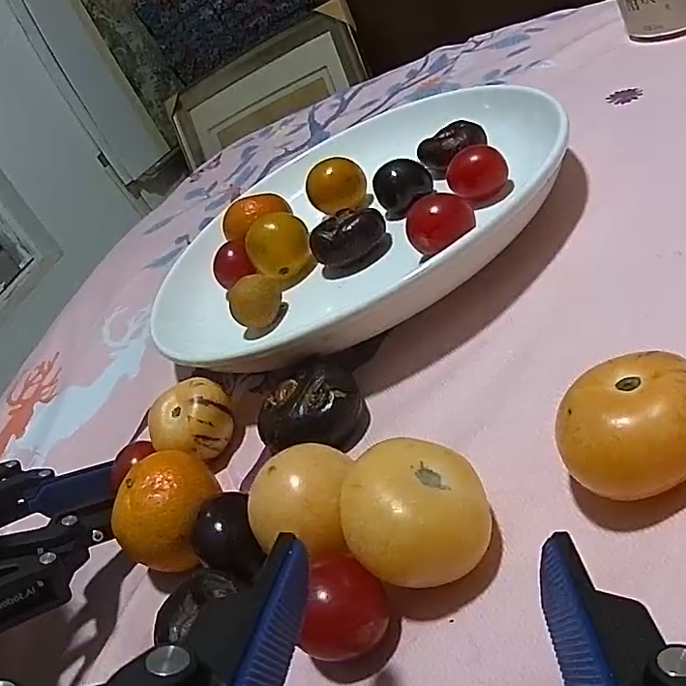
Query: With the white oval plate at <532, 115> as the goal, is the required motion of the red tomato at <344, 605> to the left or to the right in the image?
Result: right
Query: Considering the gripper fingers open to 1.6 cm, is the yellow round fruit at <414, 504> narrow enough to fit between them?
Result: no
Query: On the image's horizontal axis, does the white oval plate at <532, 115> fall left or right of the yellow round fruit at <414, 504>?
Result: right
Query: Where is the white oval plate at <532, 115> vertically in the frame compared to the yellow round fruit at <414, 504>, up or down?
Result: up
